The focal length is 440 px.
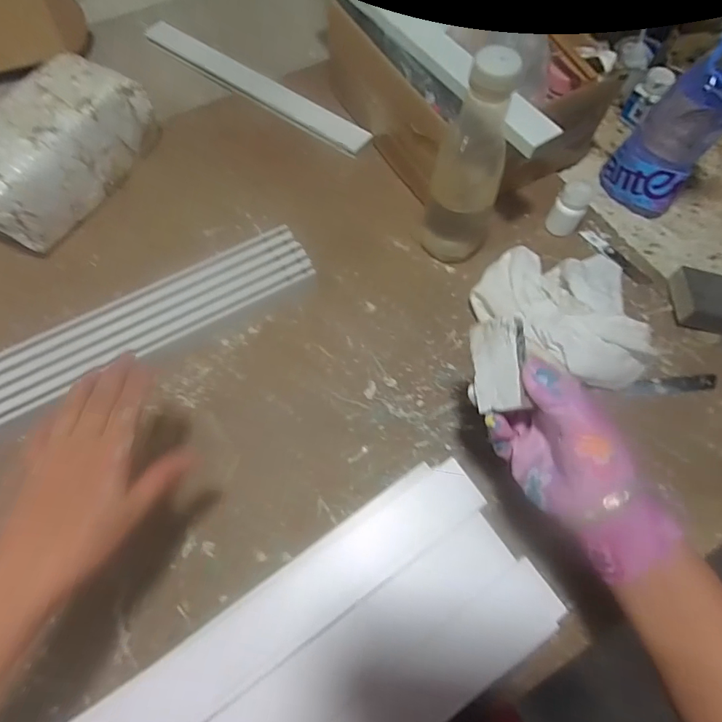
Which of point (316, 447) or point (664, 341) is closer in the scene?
point (316, 447)

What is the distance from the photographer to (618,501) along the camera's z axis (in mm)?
282

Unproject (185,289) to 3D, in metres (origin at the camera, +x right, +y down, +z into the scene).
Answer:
(-0.194, -0.079, 0.488)

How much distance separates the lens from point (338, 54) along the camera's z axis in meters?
0.608

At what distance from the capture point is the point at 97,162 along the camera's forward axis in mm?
551

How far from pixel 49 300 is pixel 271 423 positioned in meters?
0.326

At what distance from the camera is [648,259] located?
57.2 centimetres

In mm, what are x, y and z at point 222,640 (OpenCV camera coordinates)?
(-94, 189, 299)

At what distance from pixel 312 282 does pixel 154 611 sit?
0.372 m

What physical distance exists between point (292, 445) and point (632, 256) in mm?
487

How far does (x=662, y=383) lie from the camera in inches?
19.16

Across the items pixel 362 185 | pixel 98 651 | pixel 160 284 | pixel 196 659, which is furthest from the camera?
pixel 362 185

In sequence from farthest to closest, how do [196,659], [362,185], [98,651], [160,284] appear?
[362,185], [160,284], [98,651], [196,659]

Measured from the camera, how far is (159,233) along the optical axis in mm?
567

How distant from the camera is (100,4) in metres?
0.757

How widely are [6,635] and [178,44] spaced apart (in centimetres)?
79.5

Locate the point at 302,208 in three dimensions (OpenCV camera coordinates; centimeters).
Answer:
(-7.9, -20.5, 59.3)

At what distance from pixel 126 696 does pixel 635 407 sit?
52.1cm

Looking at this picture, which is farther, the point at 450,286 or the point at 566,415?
the point at 450,286

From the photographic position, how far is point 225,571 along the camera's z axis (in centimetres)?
41.2

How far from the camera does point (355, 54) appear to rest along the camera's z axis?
1.870 feet

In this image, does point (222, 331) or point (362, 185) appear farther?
point (362, 185)

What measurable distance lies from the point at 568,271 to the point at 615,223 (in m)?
0.164
